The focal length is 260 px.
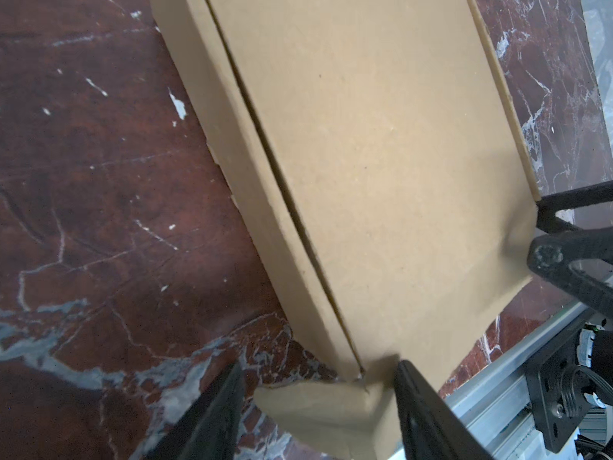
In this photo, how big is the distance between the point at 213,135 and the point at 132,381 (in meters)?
0.094

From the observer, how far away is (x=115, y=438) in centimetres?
9.6

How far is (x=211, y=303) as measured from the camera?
0.374 feet

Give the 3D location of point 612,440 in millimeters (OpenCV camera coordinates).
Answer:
(321, 206, 255)

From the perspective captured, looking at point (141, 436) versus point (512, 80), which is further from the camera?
point (512, 80)

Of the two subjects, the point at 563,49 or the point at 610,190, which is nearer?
the point at 610,190

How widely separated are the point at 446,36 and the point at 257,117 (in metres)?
0.121

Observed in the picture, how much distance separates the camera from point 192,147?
11.7 centimetres

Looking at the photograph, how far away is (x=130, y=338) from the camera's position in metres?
0.101

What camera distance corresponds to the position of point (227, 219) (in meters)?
0.120

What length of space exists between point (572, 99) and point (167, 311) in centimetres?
50.6

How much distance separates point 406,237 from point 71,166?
0.129m

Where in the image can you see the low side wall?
[254,191]

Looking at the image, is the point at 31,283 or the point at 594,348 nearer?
the point at 31,283

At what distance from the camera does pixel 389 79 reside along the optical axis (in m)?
0.109

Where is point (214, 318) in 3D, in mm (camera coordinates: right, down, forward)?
(-39, 36, 114)

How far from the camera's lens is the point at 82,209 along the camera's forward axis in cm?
9.9

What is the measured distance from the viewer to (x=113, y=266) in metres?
0.101
